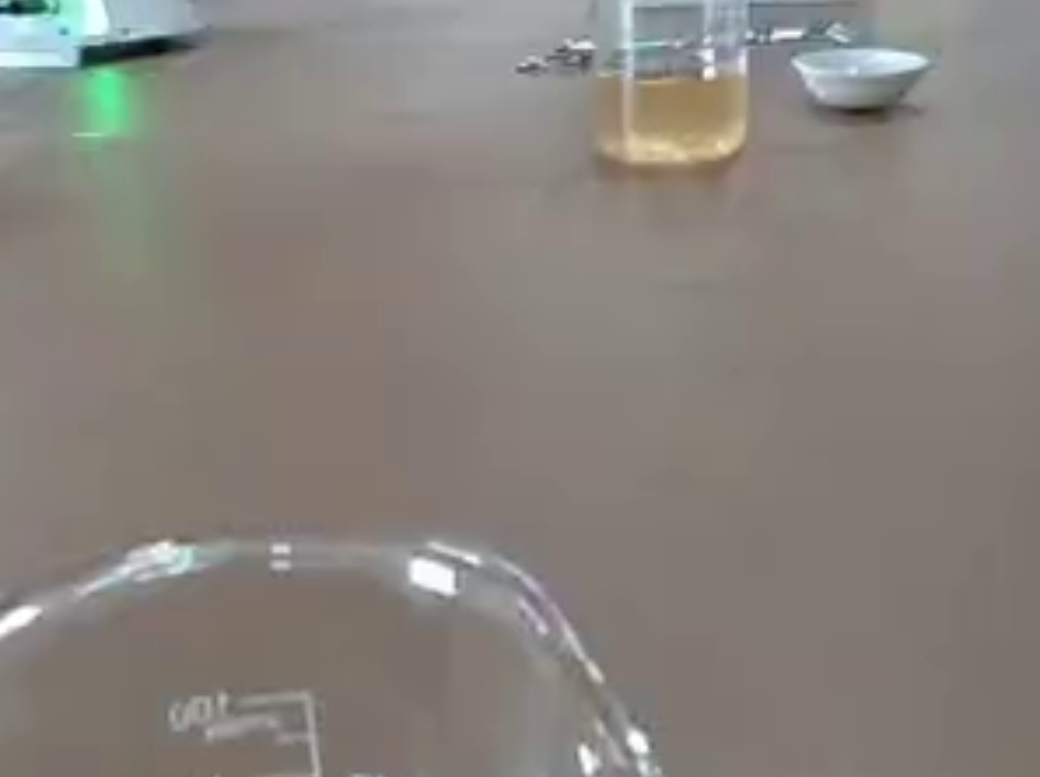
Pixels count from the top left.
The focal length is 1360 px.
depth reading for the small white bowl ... 27.3 inches
